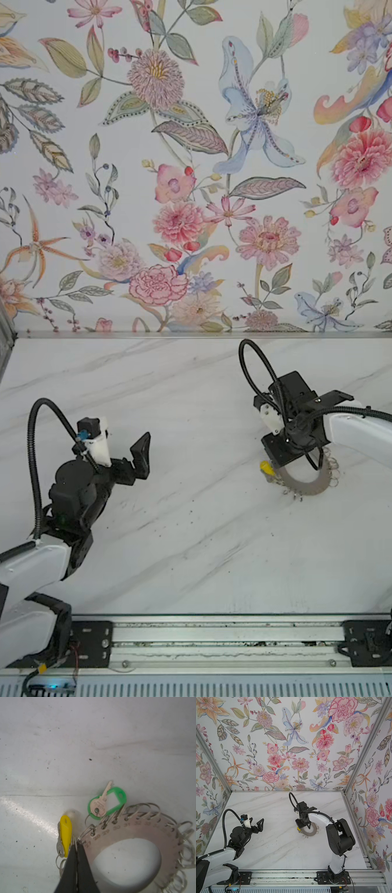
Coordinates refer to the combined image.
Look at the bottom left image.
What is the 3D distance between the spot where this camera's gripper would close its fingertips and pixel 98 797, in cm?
6.0

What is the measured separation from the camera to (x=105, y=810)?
132mm

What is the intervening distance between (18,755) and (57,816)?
0.273 ft

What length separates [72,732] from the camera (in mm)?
115

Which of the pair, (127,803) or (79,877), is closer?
(79,877)

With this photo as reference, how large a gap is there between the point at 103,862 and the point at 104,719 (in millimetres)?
163

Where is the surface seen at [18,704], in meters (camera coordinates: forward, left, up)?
(0.101, 0.087, 0.093)

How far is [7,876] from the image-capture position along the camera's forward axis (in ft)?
0.457

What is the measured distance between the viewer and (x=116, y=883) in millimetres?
161

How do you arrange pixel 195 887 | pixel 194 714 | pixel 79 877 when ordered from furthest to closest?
pixel 195 887 → pixel 194 714 → pixel 79 877

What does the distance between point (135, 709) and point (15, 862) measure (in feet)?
0.754

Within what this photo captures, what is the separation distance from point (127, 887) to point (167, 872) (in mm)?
53

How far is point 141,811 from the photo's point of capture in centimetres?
14.4

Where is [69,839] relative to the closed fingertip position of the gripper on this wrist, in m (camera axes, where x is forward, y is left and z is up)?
(0.031, 0.013, -0.002)

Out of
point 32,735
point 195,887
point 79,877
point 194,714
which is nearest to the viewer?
point 79,877

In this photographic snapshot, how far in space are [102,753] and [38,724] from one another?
7.8 centimetres

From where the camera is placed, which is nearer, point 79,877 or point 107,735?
point 79,877

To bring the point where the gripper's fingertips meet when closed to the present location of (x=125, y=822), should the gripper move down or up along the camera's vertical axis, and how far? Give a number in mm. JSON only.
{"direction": "up", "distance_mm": 19}

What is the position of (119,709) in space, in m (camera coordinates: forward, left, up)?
(0.118, -0.022, 0.084)

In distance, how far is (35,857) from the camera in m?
0.139

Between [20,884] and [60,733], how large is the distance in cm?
20.0

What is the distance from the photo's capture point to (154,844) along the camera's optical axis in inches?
5.73

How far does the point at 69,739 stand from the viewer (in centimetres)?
11.6

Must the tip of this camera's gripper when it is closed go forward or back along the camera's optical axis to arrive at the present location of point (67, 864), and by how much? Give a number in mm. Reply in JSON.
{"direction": "back", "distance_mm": 23}

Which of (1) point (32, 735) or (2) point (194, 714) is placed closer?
(1) point (32, 735)

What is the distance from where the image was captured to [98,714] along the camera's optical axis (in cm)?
11.6

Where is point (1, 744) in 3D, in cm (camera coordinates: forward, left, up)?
(10.6, 11.2, 5.6)
